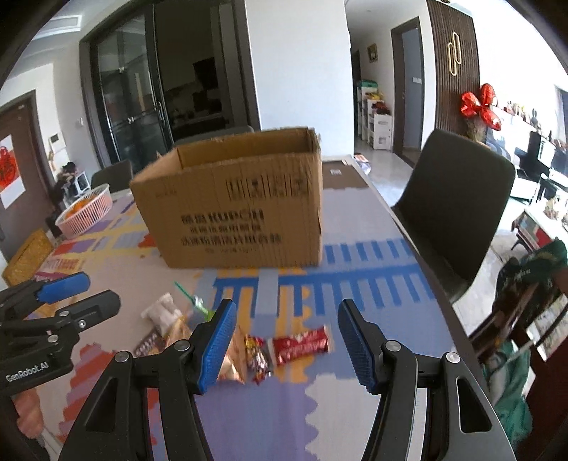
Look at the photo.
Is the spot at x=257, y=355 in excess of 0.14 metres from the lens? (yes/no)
yes
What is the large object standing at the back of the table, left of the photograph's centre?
A cardboard box
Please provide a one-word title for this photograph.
Tabletop
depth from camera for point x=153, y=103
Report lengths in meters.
About 1.173 metres from the camera.
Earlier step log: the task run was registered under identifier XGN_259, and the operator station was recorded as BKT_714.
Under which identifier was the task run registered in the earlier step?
The task run was registered under the identifier XGN_259.
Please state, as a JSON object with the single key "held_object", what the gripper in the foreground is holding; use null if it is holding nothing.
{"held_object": null}
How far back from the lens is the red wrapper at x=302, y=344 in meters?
Approximately 0.185 metres.
